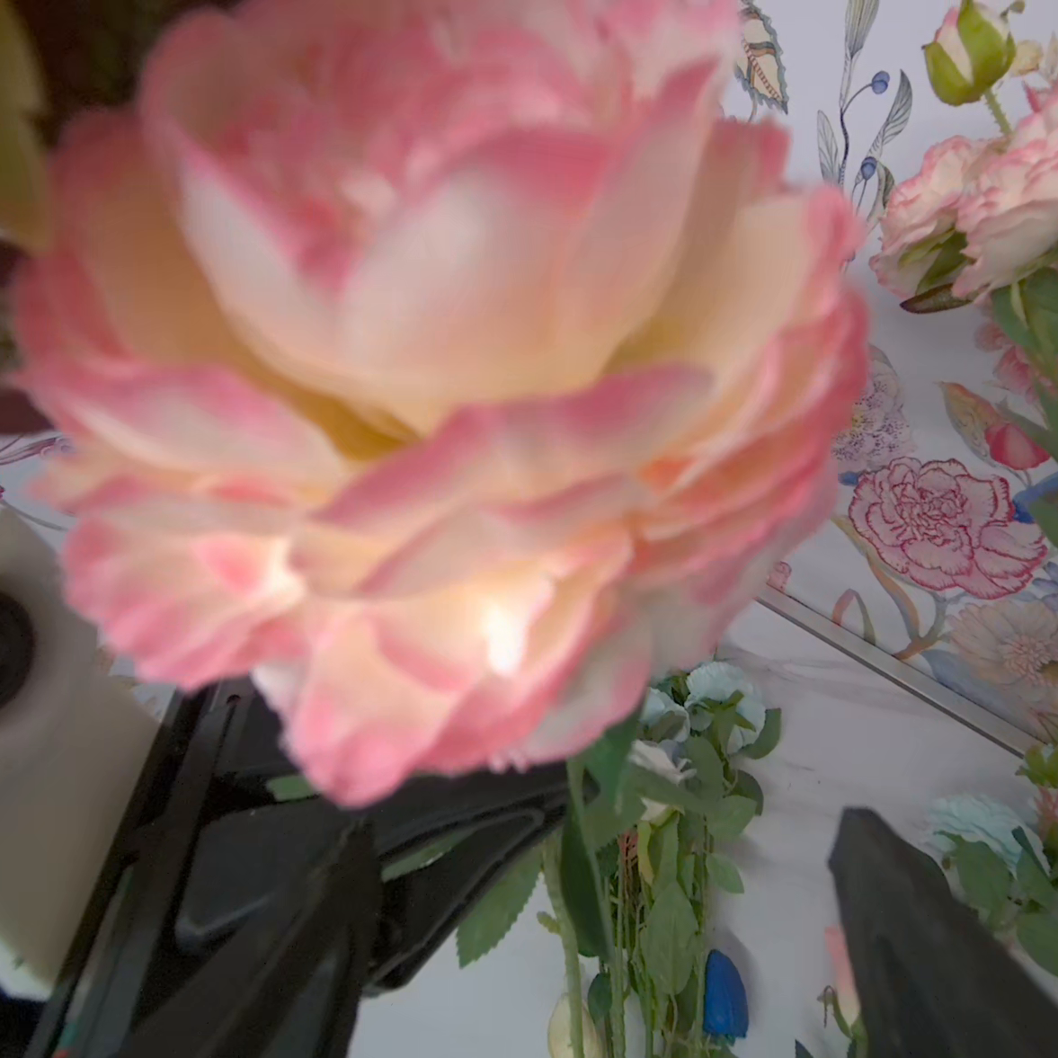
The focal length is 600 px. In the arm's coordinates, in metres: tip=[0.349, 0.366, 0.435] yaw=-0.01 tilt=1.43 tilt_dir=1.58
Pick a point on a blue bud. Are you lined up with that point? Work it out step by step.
Blue bud: pixel (726, 998)
Spot straight below the gripper: (605, 861)
Gap right in the image ~ 0.024 m
Gap up in the image ~ 0.112 m, after correcting for the viewing angle (in raw pixels, the point is below the landing spot)
Image right, in the arm's axes = (cos(yaw), sin(yaw)) = (cos(-0.01), sin(-0.01)) = (1.000, -0.010)
Image up, in the arm's axes = (-sin(yaw), cos(yaw)) = (0.010, 1.000)
Move = gap right * image right + gap up * image up = 0.024 * (1.000, -0.010) + 0.112 * (0.010, 1.000) = (0.025, 0.112) m
Goal = tip + move = (0.349, 0.366) + (0.025, 0.112) = (0.374, 0.478) m
Length of the move = sqrt(0.025**2 + 0.112**2) = 0.115 m
Lined up (within 0.02 m)? 0.115 >= 0.02, so no
